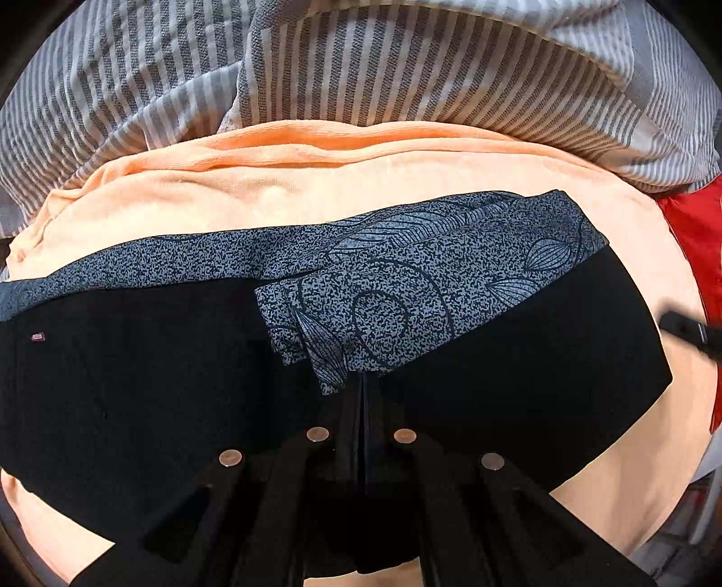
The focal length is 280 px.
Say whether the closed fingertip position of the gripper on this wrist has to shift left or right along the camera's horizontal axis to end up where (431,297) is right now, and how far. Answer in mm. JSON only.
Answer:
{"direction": "right", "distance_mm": 30}

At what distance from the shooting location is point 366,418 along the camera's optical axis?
3.43 inches

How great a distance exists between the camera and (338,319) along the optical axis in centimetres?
11.9

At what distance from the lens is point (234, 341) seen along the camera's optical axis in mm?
126

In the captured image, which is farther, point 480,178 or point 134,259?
point 480,178

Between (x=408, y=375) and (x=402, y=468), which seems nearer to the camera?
(x=402, y=468)

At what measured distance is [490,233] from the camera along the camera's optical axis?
0.422 feet

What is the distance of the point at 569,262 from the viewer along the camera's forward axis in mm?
124

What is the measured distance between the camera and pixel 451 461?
69 mm

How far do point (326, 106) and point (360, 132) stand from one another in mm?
34

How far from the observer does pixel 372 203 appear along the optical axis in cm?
18.5

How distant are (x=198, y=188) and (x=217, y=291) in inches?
3.90

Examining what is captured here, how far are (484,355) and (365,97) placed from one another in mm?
195

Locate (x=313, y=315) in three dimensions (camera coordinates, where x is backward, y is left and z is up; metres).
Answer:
(-0.121, 0.021, -0.004)

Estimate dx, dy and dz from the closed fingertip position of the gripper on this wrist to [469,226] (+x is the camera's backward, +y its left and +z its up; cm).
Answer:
(-0.2, -5.6, 7.6)

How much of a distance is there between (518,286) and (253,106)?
0.682ft

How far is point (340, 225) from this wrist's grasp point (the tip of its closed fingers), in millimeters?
86

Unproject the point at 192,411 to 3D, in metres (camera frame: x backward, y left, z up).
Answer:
(-0.112, 0.084, -0.052)

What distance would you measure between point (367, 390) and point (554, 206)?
161 millimetres

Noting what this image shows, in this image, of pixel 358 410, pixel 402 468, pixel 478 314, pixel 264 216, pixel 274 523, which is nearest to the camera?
pixel 274 523

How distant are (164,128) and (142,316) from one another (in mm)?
146

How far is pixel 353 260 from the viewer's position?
0.13 meters

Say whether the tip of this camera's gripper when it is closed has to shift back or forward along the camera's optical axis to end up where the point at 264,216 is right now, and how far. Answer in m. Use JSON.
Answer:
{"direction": "forward", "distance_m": 0.049}

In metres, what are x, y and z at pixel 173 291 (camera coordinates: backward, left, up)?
(-0.129, 0.105, 0.008)

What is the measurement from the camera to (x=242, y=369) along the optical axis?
0.399 feet

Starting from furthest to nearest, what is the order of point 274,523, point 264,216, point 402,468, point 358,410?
point 264,216 → point 358,410 → point 402,468 → point 274,523

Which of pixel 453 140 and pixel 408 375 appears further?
pixel 453 140
